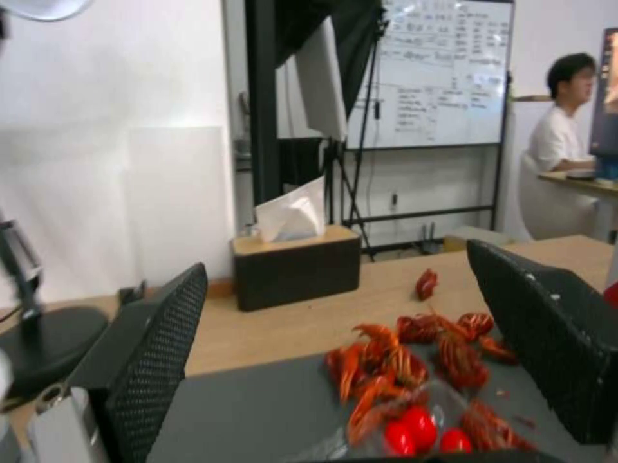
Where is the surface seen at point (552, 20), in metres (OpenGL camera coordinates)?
(2.367, 1.548, -3.001)

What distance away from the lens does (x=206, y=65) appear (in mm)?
599

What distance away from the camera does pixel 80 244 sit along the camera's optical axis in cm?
58.6

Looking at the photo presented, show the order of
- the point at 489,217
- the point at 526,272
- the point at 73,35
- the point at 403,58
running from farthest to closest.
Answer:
the point at 489,217 → the point at 403,58 → the point at 73,35 → the point at 526,272

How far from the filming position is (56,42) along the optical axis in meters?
0.517

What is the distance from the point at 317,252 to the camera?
614 mm

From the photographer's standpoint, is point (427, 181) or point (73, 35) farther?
point (427, 181)

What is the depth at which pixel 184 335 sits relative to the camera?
0.334ft

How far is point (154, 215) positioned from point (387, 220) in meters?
2.646

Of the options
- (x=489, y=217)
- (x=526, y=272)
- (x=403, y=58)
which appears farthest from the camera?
(x=489, y=217)

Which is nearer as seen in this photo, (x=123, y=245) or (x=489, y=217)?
(x=123, y=245)

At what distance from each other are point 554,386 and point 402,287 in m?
0.642

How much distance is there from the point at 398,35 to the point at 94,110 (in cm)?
248.8

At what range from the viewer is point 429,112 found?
2.770 m

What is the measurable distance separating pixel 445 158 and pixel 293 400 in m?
3.081

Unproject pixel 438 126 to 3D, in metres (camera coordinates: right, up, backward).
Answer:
(1.192, 0.730, -2.834)

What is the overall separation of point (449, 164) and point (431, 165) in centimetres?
20.2

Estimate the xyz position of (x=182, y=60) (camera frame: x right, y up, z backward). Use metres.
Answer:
(-0.233, 0.243, -0.584)

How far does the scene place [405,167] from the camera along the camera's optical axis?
2966mm

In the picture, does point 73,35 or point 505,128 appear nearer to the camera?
point 73,35

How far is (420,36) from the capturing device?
8.512 feet

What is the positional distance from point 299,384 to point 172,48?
0.499m

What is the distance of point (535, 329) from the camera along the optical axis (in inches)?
3.37
